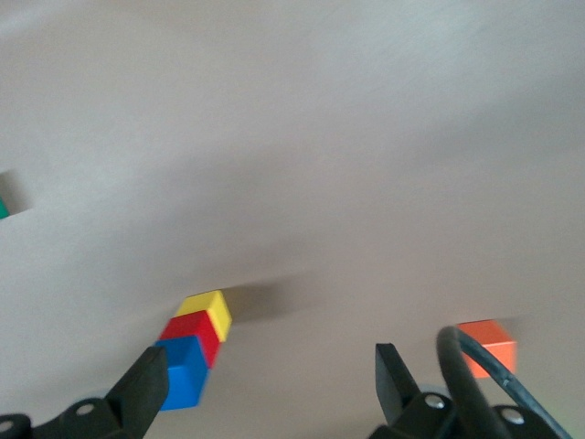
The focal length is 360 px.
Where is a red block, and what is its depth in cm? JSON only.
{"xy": [196, 324], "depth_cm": 39.3}
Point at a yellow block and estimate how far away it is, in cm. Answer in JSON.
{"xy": [212, 302], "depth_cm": 43.7}
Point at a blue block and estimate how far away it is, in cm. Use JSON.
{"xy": [187, 368], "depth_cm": 33.3}
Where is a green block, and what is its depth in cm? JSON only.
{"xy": [5, 214], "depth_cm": 43.3}
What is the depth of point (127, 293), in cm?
47.1
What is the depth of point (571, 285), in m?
0.457
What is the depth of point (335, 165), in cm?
41.4
